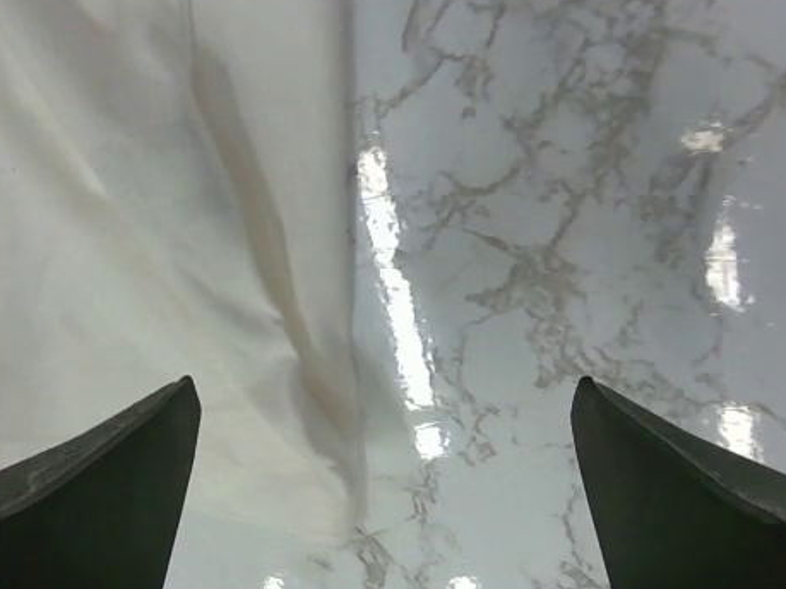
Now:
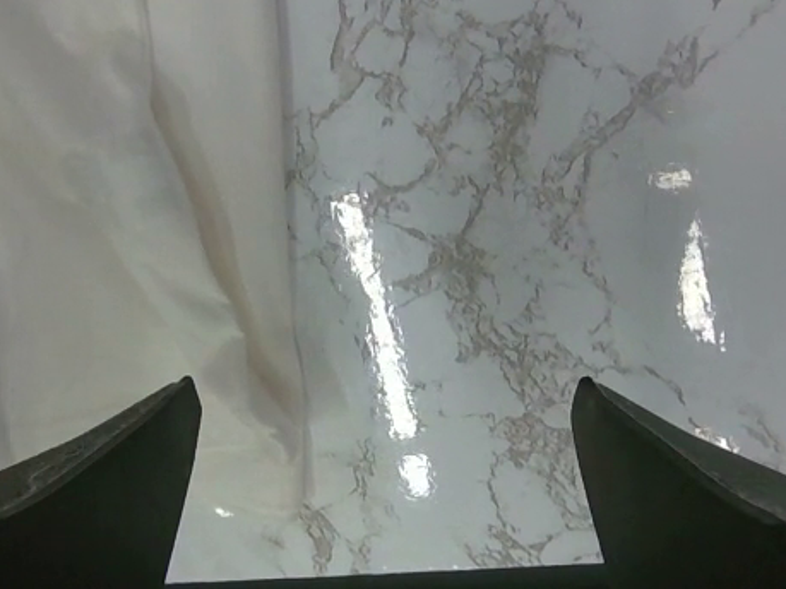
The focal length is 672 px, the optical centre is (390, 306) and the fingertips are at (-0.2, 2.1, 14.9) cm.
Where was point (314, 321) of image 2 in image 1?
[373, 335]
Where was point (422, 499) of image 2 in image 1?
[487, 529]
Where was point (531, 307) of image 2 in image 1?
[627, 331]
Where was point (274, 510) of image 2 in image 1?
[326, 537]
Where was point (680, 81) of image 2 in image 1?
out of view
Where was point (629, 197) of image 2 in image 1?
[754, 211]
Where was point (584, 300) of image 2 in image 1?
[691, 326]
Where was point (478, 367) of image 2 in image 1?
[560, 394]
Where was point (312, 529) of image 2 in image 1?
[364, 554]
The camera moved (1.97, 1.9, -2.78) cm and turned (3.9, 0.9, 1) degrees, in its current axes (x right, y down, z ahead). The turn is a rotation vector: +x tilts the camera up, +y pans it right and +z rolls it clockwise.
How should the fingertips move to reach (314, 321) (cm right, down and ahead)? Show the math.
In image 1: (373, 335)
Lens distortion: small
Corrected for the turn = (373, 335) rotated by (-3.9, -0.9, -1) degrees = (363, 381)
Parallax in y = 381 - 321 = 60 px
Pixels from centre = 381 - 306 = 75 px
Depth = (focal length × move down - pixels from centre × move ahead) / parallax = (672 × 1.9 - 75 × (-2.78)) / 60 = (1276.8 - (-208.5)) / 60 = 1485.3 / 60 = 24.8 cm
Right of the camera = (x - centre x) × depth / focal length = (314 - 390) × 24.8 / 672 = -2.8 cm
Down from the camera = (y - centre y) × depth / focal length = (321 - 306) × 24.8 / 672 = 0.6 cm
From the fingertips = (right, down, depth) - fingertips = (-2.8, 0.6, 24.8) - (-0.2, 2.1, 14.9) = (-2.6, -1.5, 9.9) cm
If I closed now, would that point be between the fingertips? no
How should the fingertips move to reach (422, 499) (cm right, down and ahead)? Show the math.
In image 1: (487, 529)
Lens distortion: small
Corrected for the turn = (487, 529) rotated by (-3.9, -0.9, -1) degrees = (483, 579)
Parallax in y = 579 - 499 = 80 px
Pixels from centre = 579 - 306 = 273 px
Depth = (focal length × move down - pixels from centre × move ahead) / parallax = (672 × 1.9 - 273 × (-2.78)) / 80 = (1276.8 - (-758.94)) / 80 = 2035.74 / 80 = 25.4 cm
Right of the camera = (x - centre x) × depth / focal length = (422 - 390) × 25.4 / 672 = 1.2 cm
Down from the camera = (y - centre y) × depth / focal length = (499 - 306) × 25.4 / 672 = 7.3 cm
From the fingertips = (right, down, depth) - fingertips = (1.2, 7.3, 25.4) - (-0.2, 2.1, 14.9) = (1.4, 5.2, 10.5) cm
If I closed now, would that point be between the fingertips? no
